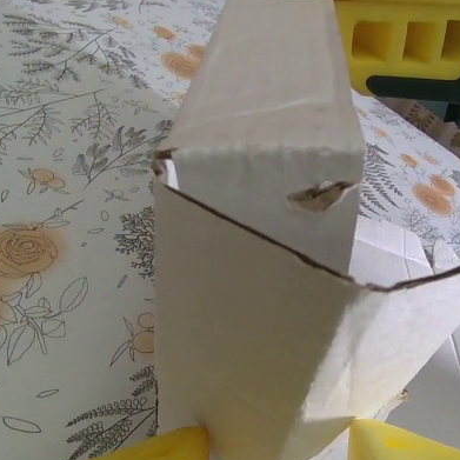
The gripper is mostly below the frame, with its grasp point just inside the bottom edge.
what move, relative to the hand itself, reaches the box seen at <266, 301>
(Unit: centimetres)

0.2 centimeters to the left; 4.4 centimeters up; 1.8 centimeters back

